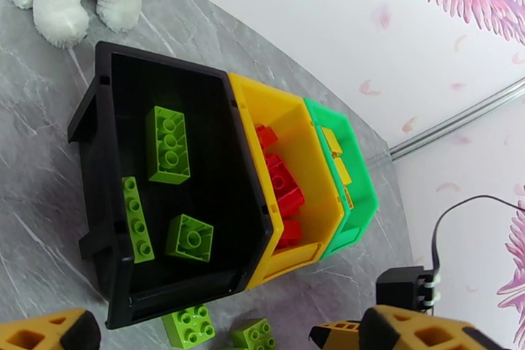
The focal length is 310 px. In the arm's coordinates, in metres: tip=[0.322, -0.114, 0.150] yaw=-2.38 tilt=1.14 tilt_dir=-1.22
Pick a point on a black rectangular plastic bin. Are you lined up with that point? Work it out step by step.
Black rectangular plastic bin: pixel (103, 167)
Spot straight below the gripper: (118, 322)
Gap right in the image ≈ -0.034 m
Gap up in the image ≈ 0.078 m
Image right, in the arm's axes = (cos(yaw), sin(yaw)) = (cos(-2.38), sin(-2.38)) = (-0.724, -0.690)
Image up, in the arm's axes = (-sin(yaw), cos(yaw)) = (0.690, -0.724)
Move = gap right × image right + gap up × image up = -0.034 × (-0.724, -0.690) + 0.078 × (0.690, -0.724) = (0.078, -0.033) m
Target = tip + move = (0.322, -0.114) + (0.078, -0.033) = (0.400, -0.147) m
Length of the move = √(0.078² + (-0.033)²) = 0.085 m
Lined up (within 0.02 m)? 0.085 ≥ 0.02, so no
